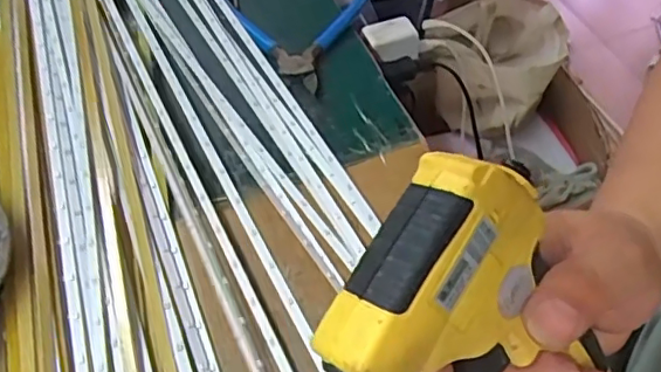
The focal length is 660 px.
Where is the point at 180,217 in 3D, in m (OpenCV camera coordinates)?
(-0.086, 0.018, 0.391)

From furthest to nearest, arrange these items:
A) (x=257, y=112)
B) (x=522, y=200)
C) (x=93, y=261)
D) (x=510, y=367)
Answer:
(x=257, y=112) > (x=93, y=261) > (x=510, y=367) > (x=522, y=200)

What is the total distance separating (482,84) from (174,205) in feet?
1.791

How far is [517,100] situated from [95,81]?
0.524m

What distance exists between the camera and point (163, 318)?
34.0cm

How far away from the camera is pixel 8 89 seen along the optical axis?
1.459 ft

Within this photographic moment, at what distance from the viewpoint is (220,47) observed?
46.9 cm

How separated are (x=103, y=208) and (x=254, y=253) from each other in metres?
0.093

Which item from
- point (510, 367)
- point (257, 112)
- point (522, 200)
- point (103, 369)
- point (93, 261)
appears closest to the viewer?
point (522, 200)

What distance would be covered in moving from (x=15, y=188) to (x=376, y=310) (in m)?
0.272

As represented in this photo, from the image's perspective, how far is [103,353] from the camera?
0.326m

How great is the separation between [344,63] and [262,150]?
0.094 metres

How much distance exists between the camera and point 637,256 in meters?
0.249

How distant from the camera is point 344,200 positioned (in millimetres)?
386

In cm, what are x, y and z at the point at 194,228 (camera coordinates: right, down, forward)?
(-7.5, 2.4, 37.5)

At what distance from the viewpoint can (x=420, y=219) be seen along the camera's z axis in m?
0.208

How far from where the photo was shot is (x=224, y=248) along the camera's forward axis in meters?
0.363

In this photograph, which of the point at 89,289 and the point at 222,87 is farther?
the point at 222,87

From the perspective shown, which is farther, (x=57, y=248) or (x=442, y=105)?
(x=442, y=105)

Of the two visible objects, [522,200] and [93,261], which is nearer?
[522,200]

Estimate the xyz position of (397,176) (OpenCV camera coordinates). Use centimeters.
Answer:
(4.1, -0.6, 39.9)

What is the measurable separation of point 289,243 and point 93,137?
0.145 m

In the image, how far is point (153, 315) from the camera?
34.2cm
